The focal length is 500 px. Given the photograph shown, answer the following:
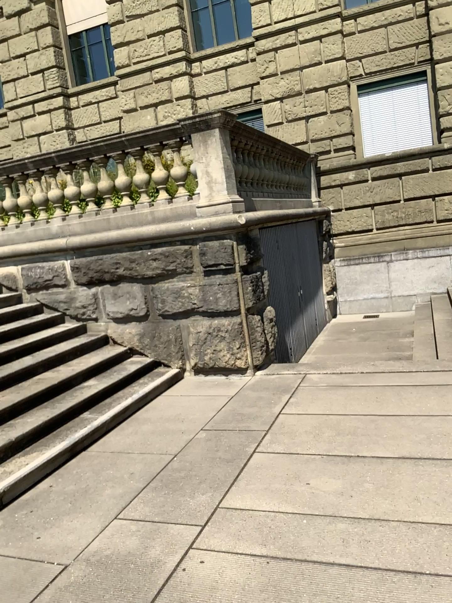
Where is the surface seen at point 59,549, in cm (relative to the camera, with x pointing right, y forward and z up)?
(-92, 278, -140)

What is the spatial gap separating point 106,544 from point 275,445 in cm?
144

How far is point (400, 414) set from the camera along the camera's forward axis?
4.01m

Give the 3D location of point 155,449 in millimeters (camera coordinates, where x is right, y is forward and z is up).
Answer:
(-542, 3928, -1208)

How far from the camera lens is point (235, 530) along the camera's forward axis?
8.93 feet

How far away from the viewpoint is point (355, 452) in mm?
3451

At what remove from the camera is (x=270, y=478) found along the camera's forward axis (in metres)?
3.24

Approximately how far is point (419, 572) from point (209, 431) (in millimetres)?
2185

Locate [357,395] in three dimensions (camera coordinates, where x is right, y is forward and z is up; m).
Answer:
(1.20, 4.56, -0.91)

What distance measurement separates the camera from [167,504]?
3094 mm

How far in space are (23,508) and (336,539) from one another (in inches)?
80.3

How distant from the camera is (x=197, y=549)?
8.56 feet

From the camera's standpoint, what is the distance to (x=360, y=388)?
187 inches

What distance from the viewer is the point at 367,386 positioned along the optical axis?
15.7 feet

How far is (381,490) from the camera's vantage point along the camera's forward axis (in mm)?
2934
